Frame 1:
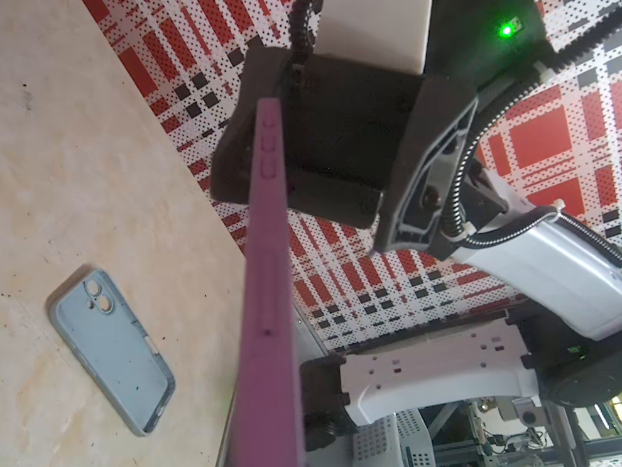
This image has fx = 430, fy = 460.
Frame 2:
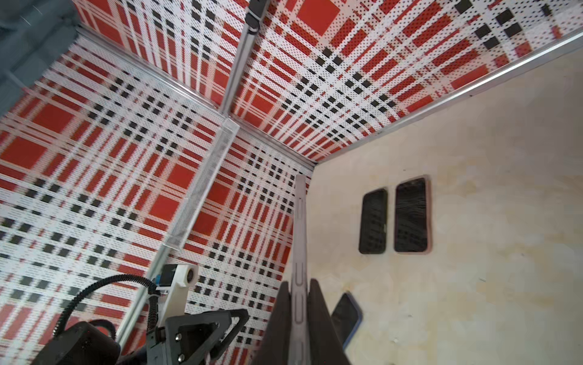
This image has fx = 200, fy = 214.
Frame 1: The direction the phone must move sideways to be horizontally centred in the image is right.
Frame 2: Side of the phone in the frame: right.
